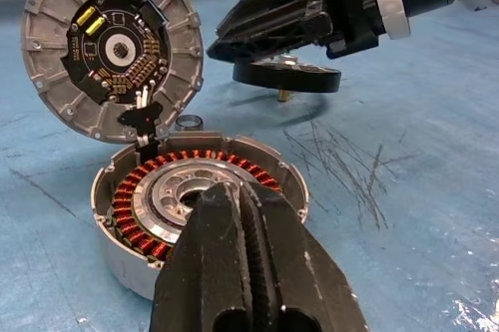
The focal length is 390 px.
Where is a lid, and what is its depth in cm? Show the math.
Pixel: (113, 41)
Opposite edges: (22, 45), (202, 45)
Size in pixels = 202 - 22 = 180 px
Real size ≈ 9.1 cm
Depth = focal length · real size / size in pixels = 390 · 9.1 / 180 = 19.7 cm
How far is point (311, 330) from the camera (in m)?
0.060
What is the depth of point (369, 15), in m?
0.196
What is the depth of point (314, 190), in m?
0.233
